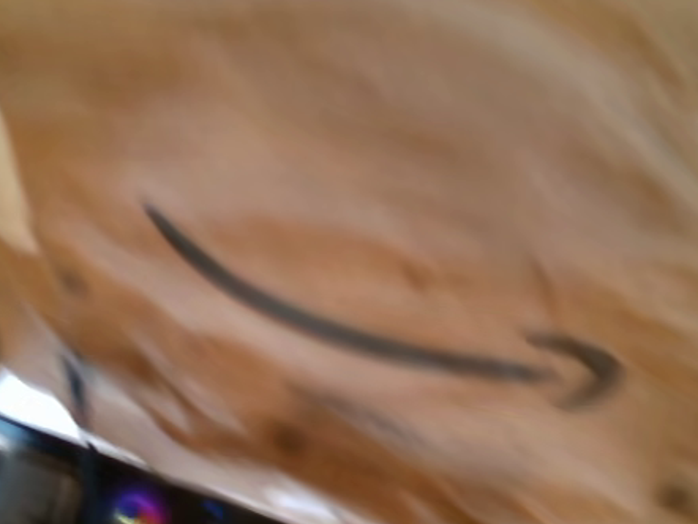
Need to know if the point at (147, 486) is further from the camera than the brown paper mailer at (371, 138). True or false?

True.

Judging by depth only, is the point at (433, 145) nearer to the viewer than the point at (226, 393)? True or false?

True.

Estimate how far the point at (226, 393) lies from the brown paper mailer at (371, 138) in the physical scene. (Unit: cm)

26.1

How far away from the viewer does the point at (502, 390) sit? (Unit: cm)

52.0

